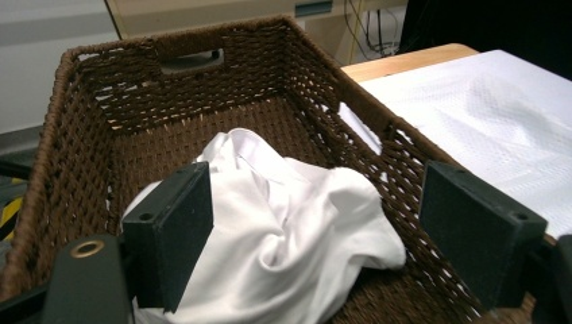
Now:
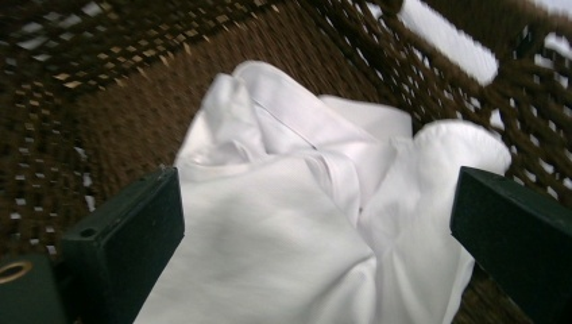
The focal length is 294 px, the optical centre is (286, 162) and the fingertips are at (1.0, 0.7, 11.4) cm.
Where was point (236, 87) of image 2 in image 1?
[226, 138]
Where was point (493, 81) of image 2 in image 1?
[380, 154]
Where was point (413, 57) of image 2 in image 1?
[344, 138]
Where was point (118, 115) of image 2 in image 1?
[142, 151]
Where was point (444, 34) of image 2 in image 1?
[358, 124]
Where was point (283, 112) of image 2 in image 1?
[256, 162]
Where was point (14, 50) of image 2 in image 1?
[92, 100]
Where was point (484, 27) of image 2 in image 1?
[372, 122]
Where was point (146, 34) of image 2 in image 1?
[177, 104]
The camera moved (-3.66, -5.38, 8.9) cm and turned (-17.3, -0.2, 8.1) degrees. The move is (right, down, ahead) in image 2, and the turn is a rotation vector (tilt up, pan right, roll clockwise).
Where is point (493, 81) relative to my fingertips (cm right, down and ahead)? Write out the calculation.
Same point in image 1: (380, 154)
Lens distortion: small
With the camera's turn undone = (380, 154) rotated by (17.3, 0.2, -8.1) degrees = (378, 47)
Parallax in x = 378 - 493 = -115 px
Pixels from centre = 378 - 286 = 92 px
Depth = (focal length · move right - pixels from centre · move ahead) / parallax = (294 · (-3.66) - 92 · 8.9) / (-115) = (-1076.04 - 818.8) / (-115) = -1894.84 / (-115) = 16.5 cm
Right of the camera = (x - centre x) · depth / focal length = (493 - 286) · 16.5 / 294 = 11.6 cm
Down from the camera = (y - centre y) · depth / focal length = (81 - 162) · 16.5 / 294 = -4.5 cm
Offset = (right, down, depth) - fingertips = (11.6, -4.5, 16.5) - (1.0, 0.7, 11.4) = (10.6, -5.2, 5.1) cm
Is that point where the fingertips would close? no
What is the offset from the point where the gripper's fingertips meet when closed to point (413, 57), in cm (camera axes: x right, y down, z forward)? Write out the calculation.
Same point in image 1: (344, 138)
Lens distortion: small
With the camera's turn undone = (344, 138) rotated by (17.3, 0.2, -8.1) degrees = (339, 35)
Parallax in x = 339 - 413 = -74 px
Pixels from centre = 339 - 286 = 53 px
Depth = (focal length · move right - pixels from centre · move ahead) / parallax = (294 · (-3.66) - 53 · 8.9) / (-74) = (-1076.04 - 471.7) / (-74) = -1547.74 / (-74) = 20.9 cm
Right of the camera = (x - centre x) · depth / focal length = (413 - 286) · 20.9 / 294 = 9.0 cm
Down from the camera = (y - centre y) · depth / focal length = (57 - 162) · 20.9 / 294 = -7.5 cm
Offset = (right, down, depth) - fingertips = (9.0, -7.5, 20.9) - (1.0, 0.7, 11.4) = (8.0, -8.2, 9.5) cm
Is that point where the fingertips would close? no
